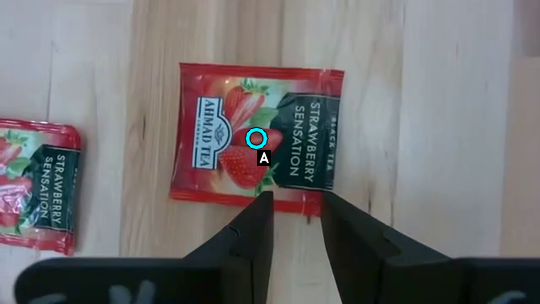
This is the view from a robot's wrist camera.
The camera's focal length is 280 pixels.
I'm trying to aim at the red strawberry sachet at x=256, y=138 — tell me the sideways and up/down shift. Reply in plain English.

1.7 cm to the left and 1.8 cm up, then it's aligned.

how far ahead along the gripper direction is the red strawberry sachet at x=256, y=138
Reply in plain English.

Around 2.4 cm forward.

